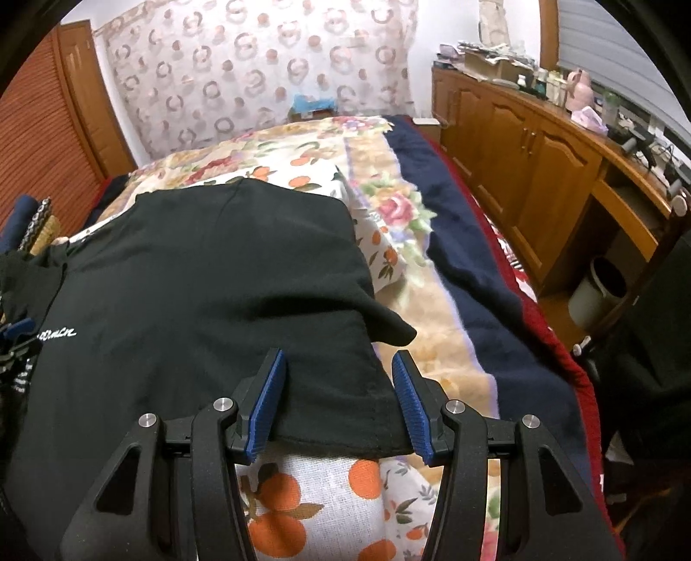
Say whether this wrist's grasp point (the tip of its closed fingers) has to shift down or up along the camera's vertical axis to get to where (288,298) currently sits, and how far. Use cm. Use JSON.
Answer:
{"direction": "up", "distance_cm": 3.0}

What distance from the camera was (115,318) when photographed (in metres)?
0.147

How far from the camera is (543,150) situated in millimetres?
702

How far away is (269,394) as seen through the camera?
0.087m

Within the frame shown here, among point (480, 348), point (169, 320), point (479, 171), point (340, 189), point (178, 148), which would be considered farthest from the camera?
point (178, 148)

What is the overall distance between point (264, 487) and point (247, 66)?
2084 millimetres

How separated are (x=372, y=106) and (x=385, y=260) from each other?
68.67 inches

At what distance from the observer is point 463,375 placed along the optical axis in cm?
33.9

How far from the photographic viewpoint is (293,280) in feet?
0.475

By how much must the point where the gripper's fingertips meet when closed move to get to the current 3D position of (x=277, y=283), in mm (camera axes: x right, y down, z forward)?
(-34, -38, 14)

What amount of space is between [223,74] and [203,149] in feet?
2.595

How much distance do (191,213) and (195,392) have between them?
0.165m

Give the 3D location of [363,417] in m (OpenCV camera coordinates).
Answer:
(0.011, 0.054, 0.101)

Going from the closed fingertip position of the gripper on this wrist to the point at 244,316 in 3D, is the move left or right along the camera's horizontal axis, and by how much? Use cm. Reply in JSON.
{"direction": "left", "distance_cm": 5.3}

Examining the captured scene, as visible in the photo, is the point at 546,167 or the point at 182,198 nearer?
the point at 182,198

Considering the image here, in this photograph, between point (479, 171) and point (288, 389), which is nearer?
point (288, 389)

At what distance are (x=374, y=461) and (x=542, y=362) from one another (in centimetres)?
39.2

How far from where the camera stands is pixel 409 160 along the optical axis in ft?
2.529

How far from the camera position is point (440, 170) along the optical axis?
0.717 metres

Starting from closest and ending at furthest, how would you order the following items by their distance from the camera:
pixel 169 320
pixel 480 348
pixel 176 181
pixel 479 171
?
pixel 169 320 < pixel 480 348 < pixel 176 181 < pixel 479 171

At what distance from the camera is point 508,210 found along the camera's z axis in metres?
1.089

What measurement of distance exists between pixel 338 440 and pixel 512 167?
1.339m

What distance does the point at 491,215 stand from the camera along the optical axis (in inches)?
49.70

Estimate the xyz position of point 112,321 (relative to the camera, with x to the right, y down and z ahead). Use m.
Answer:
(-0.170, 0.026, 0.145)

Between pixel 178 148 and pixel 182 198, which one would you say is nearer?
pixel 182 198

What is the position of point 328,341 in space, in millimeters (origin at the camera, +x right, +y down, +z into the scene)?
(-5, 26, 126)

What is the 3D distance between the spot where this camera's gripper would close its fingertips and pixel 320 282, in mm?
43
